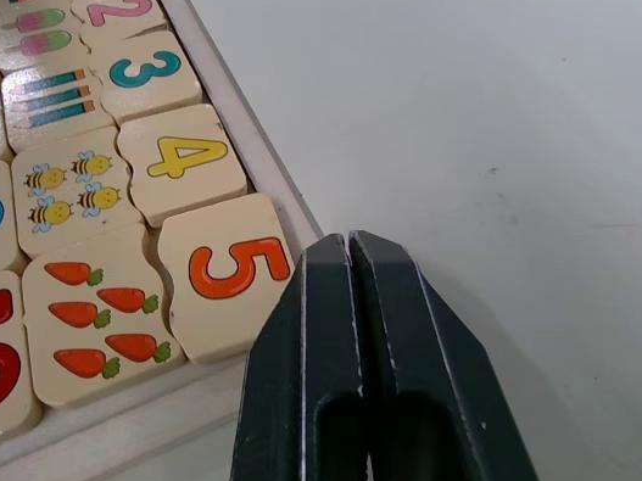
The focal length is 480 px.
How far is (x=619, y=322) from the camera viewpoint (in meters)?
0.107

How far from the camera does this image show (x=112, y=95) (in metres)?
0.136

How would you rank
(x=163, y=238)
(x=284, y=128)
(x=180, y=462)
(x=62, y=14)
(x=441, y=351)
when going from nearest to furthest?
1. (x=441, y=351)
2. (x=180, y=462)
3. (x=163, y=238)
4. (x=284, y=128)
5. (x=62, y=14)

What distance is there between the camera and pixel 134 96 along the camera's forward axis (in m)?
0.136

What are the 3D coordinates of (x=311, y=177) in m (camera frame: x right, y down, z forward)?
(-0.003, -0.017, 0.127)

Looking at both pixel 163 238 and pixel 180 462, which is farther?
pixel 163 238

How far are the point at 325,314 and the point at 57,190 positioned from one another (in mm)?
83

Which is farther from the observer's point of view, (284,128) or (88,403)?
(284,128)

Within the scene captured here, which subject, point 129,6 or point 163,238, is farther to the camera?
point 129,6

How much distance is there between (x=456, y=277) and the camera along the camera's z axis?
112 mm

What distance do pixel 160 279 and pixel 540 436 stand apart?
0.270ft

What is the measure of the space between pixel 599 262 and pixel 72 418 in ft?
0.391

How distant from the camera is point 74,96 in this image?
0.136m

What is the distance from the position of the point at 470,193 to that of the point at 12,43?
150 millimetres

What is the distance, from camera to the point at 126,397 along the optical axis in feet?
0.303

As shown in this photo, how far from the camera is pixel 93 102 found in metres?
0.135

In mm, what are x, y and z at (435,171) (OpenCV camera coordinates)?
(31, -19, 129)

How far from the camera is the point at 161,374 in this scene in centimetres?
9.5

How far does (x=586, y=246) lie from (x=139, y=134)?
118 mm

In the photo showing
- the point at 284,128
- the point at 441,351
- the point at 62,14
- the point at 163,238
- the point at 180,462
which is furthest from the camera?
the point at 62,14

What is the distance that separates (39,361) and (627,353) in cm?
12.0

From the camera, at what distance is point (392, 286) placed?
7.8 cm

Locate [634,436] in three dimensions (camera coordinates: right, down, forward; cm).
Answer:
(5.9, 3.7, 9.4)
